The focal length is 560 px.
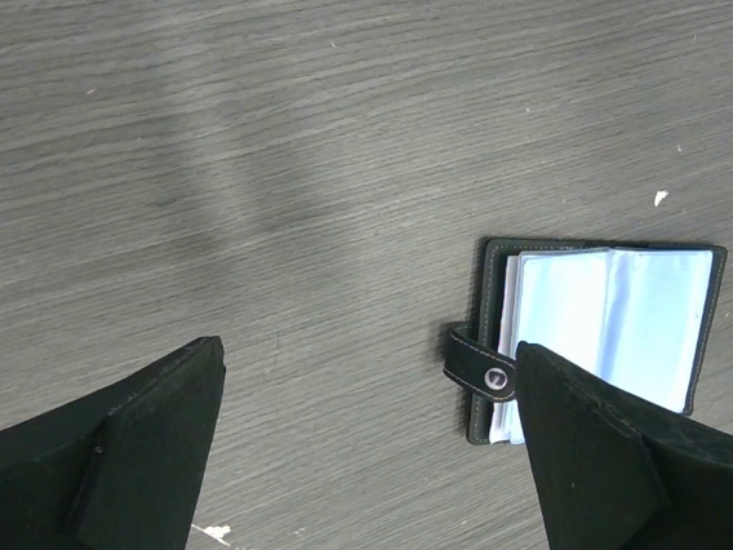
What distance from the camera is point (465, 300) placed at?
270 mm

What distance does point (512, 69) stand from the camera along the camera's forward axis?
25.4cm

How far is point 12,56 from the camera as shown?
0.629 feet

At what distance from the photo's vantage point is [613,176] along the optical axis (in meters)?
0.284

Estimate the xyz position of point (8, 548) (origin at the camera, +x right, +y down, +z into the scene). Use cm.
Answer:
(-4.1, 3.1, 6.3)

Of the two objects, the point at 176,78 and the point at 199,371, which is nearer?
the point at 199,371

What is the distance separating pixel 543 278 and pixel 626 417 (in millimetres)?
186

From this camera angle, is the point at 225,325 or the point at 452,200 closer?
the point at 225,325

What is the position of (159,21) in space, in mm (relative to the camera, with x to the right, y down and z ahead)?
(-75, -92, 204)

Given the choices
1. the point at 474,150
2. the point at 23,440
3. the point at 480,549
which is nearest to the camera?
the point at 23,440

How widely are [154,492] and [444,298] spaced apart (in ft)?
0.599

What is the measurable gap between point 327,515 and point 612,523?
8.13 inches

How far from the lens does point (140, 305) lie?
0.727ft

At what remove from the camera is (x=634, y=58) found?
0.900ft

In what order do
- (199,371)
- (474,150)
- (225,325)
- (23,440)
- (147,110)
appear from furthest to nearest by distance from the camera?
(474,150)
(225,325)
(147,110)
(199,371)
(23,440)

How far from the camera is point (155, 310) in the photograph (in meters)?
0.224

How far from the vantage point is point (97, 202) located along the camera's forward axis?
209 millimetres

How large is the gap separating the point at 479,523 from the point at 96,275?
232 mm

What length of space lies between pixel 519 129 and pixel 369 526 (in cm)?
20.8

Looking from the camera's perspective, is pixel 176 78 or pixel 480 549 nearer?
pixel 176 78

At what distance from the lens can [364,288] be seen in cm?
25.1

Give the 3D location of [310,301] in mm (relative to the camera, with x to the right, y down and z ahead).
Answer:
(-24, 12, 244)

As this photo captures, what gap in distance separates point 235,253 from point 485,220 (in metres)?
0.117
